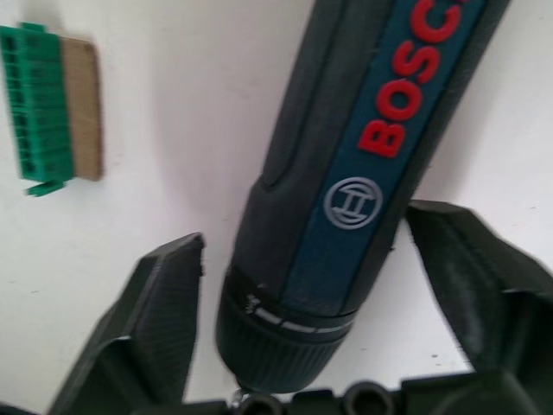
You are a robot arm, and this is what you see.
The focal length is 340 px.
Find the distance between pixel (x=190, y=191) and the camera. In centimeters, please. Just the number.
11.2
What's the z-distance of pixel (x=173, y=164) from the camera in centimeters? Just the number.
10.9
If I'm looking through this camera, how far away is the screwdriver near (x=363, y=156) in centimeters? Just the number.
7.0
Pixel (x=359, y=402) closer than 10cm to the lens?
Yes
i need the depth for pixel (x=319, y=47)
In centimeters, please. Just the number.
6.8
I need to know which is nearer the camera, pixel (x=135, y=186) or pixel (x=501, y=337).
pixel (x=501, y=337)
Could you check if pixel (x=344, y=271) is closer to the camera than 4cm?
No
